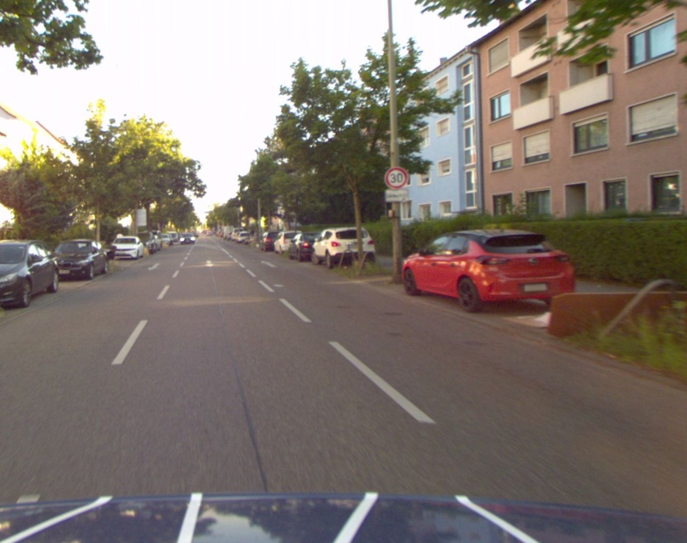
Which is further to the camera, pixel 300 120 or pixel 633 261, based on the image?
pixel 300 120

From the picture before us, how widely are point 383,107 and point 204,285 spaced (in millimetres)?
7792

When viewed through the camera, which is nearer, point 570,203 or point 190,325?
point 190,325

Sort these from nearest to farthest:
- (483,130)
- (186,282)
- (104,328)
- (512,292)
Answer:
(104,328)
(512,292)
(186,282)
(483,130)

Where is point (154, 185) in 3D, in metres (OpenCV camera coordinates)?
(-16.33, -7.36, 41.67)

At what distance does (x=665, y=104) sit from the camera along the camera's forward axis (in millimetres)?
22248

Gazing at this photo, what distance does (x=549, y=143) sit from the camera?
92.4 ft

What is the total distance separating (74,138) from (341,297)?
46.3 ft

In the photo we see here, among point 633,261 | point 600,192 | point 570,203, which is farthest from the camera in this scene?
point 570,203

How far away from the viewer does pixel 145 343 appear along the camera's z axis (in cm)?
732

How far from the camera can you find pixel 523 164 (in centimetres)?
3004

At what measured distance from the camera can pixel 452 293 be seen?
10.7 meters

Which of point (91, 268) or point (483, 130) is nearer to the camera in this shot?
point (91, 268)

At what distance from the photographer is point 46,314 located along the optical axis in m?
9.91

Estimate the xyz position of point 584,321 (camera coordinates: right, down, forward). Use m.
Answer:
(2.81, 0.60, 7.66)

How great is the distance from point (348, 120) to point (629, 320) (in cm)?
1242

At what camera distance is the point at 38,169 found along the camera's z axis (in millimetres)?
23553

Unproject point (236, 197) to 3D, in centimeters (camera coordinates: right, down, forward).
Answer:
(-1285, -874, 5985)

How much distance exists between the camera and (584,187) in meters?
27.3

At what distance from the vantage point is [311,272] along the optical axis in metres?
20.3

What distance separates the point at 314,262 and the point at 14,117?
108ft

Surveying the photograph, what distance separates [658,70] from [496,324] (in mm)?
17153

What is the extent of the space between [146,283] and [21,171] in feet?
41.9
